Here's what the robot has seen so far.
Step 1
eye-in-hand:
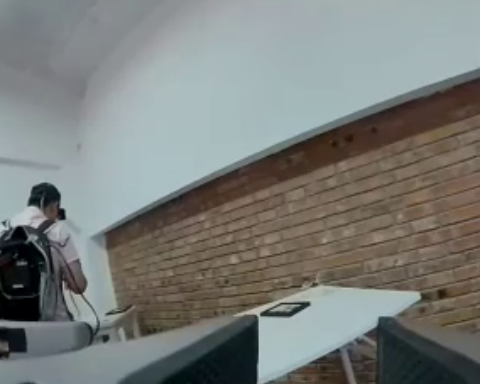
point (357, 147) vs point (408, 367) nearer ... Point (408, 367).
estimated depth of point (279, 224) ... 1255 mm.
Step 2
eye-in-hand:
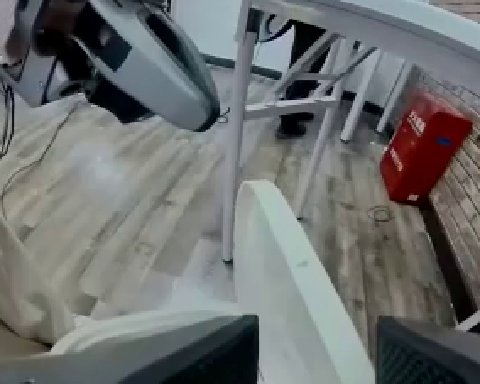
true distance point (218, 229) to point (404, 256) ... 749 mm.
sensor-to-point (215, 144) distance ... 1354 mm.
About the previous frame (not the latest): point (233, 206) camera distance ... 1449 mm.
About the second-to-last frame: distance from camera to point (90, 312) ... 2111 mm.
